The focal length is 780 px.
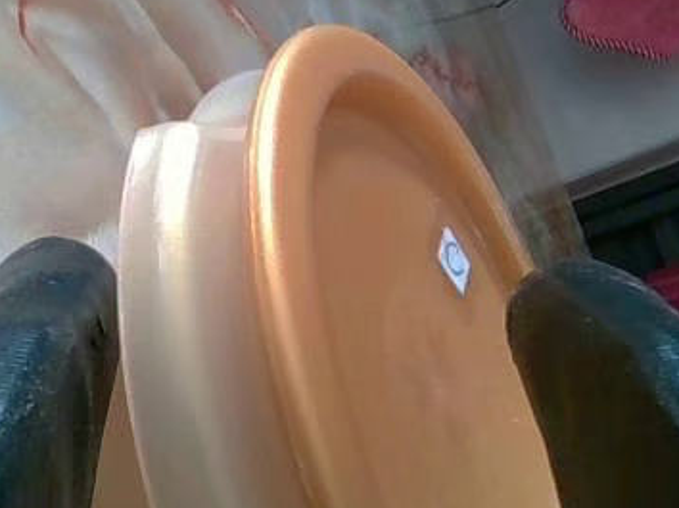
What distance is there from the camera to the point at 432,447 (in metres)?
0.135

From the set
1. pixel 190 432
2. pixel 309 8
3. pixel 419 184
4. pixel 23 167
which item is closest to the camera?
pixel 190 432

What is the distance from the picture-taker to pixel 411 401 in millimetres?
135

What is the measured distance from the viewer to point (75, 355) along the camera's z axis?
8.2 cm

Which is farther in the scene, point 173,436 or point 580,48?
point 580,48

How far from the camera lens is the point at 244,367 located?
88mm

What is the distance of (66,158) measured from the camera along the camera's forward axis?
0.470 ft

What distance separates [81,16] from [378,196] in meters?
0.078

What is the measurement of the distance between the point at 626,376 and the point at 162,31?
0.153 metres

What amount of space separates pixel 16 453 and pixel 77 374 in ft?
0.068

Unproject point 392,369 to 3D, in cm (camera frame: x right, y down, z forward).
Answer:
(0.9, 2.0, 13.3)

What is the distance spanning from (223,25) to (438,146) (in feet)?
0.286

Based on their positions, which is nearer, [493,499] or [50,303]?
[50,303]

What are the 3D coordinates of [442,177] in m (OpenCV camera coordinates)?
(0.023, -0.017, 0.179)

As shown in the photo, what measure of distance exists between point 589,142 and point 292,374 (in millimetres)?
778

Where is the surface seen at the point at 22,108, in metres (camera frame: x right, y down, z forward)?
(-0.059, -0.027, 0.139)

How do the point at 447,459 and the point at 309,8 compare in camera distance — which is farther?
the point at 309,8

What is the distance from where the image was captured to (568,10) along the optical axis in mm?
765

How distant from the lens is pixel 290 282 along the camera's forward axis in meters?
0.091

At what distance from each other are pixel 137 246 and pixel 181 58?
113mm

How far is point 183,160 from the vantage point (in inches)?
3.94

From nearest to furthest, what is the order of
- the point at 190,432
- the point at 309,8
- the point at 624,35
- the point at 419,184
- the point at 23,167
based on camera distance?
the point at 190,432 → the point at 23,167 → the point at 419,184 → the point at 309,8 → the point at 624,35

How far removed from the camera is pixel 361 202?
5.57 inches
